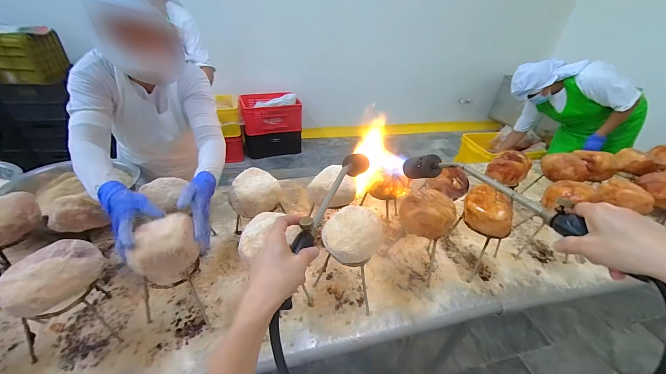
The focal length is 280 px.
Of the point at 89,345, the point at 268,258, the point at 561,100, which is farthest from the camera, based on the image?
the point at 561,100

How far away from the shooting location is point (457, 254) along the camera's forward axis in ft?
2.836

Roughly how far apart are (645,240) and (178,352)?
77.6cm

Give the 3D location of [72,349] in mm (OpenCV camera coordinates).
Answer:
(-560, 349, 604)

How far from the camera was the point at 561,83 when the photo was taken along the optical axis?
1842mm

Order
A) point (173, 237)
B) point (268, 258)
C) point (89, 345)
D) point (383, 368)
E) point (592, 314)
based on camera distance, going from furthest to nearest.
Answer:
point (592, 314), point (383, 368), point (89, 345), point (173, 237), point (268, 258)

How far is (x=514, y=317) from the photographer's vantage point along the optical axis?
146.0 centimetres

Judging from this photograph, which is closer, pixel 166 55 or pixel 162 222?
pixel 162 222

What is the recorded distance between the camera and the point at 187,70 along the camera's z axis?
844 mm

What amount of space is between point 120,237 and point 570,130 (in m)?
2.549

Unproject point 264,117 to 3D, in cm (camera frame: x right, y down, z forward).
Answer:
(-66.6, -67.5, 274.0)

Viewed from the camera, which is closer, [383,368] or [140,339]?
[140,339]

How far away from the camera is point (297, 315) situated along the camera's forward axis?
677 millimetres

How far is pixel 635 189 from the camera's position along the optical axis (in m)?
0.776

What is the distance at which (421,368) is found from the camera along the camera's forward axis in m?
1.282

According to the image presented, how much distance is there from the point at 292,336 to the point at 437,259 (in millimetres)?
461

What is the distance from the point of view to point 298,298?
0.708 m

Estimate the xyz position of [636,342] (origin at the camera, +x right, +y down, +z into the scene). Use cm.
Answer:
(159.2, 81.5, 147.3)

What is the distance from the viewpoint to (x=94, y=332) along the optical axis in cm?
64.1

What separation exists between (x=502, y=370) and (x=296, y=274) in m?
1.504

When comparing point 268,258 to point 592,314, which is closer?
point 268,258

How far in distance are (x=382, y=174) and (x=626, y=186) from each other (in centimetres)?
70.8

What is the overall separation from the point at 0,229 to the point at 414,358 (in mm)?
1488
